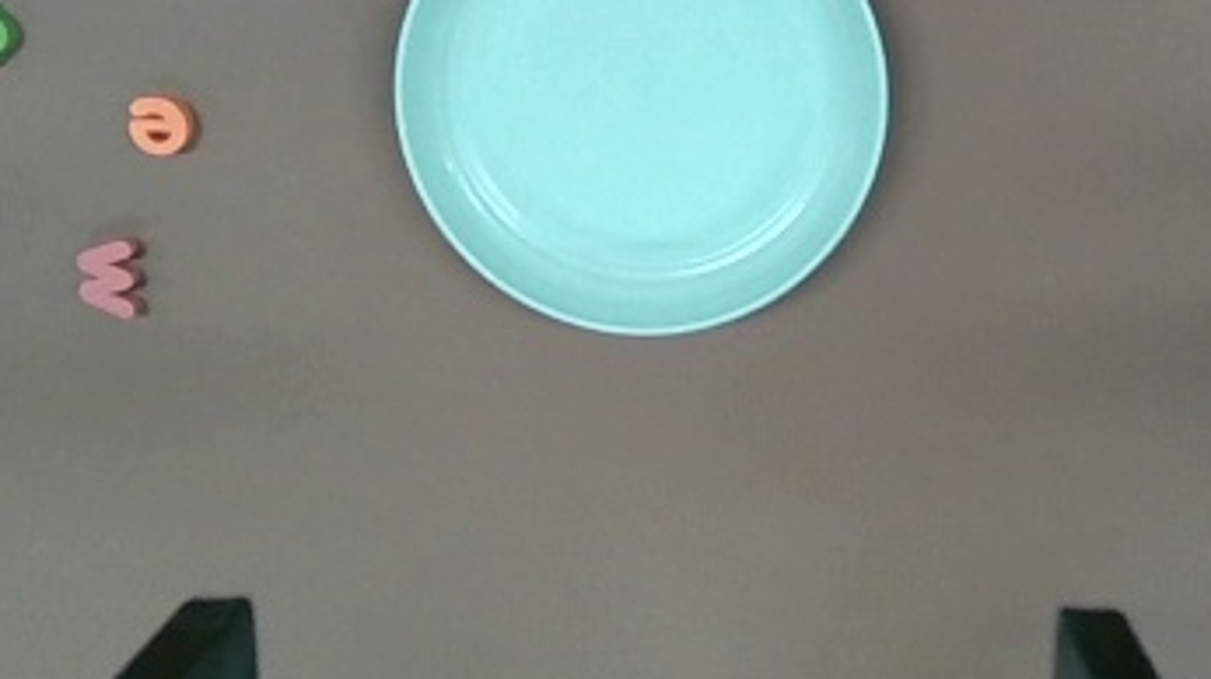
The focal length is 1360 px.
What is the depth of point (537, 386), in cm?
60.0
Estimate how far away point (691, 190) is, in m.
0.57
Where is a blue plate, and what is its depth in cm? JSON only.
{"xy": [645, 78], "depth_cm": 56.1}
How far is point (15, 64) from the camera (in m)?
0.57
